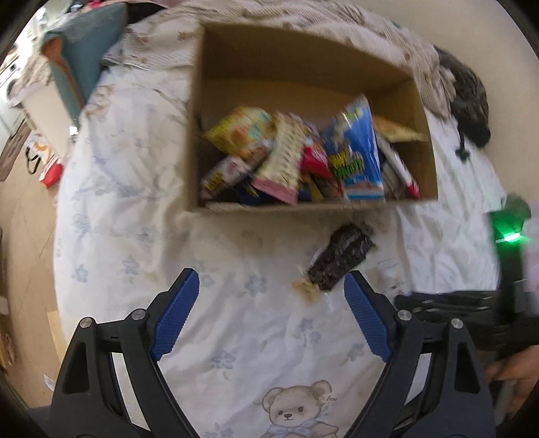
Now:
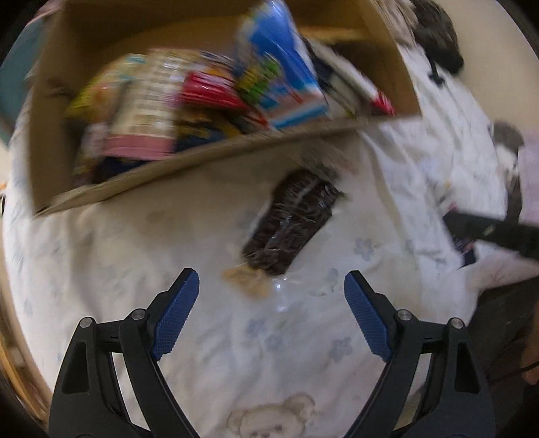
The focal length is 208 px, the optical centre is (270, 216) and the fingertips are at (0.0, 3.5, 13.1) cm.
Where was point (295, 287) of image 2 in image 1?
[336, 301]
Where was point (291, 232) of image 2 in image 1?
[340, 265]
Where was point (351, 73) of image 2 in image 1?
[397, 164]
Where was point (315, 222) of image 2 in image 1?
[354, 261]
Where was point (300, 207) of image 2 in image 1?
[348, 249]
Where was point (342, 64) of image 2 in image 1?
[393, 157]
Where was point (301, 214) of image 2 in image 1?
[348, 254]
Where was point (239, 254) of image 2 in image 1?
[305, 272]
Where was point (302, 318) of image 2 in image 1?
[336, 323]
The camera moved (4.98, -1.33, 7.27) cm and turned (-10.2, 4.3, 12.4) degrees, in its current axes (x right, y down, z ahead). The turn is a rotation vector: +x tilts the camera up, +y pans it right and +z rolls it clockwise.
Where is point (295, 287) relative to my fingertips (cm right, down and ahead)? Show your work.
In image 1: (336, 301)
Lens distortion: too large to triangulate
Depth by eye: about 14.4 cm
Right of the camera: about 1.8 cm
Down from the camera: about 5.2 cm
From the fingertips = (right, down, depth) - fingertips = (1.8, 5.2, 14.4) - (0.0, 3.5, 13.1) = (1.8, 1.7, 1.3) cm
Would the fingertips close on that exact spot? no
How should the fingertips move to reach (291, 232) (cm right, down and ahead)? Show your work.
In image 1: (340, 265)
Lens distortion: too large to triangulate
Depth by eye: about 14.5 cm
Right of the camera = (x - centre x) * depth / focal length = (291 - 270) * 14.5 / 208 = 1.5 cm
Down from the camera = (y - centre y) * depth / focal length = (232 - 216) * 14.5 / 208 = 1.1 cm
From the fingertips = (right, down, depth) - fingertips = (1.5, 1.1, 14.5) - (0.0, 3.5, 13.1) = (1.5, -2.4, 1.4) cm
Would the fingertips close on that exact spot? no
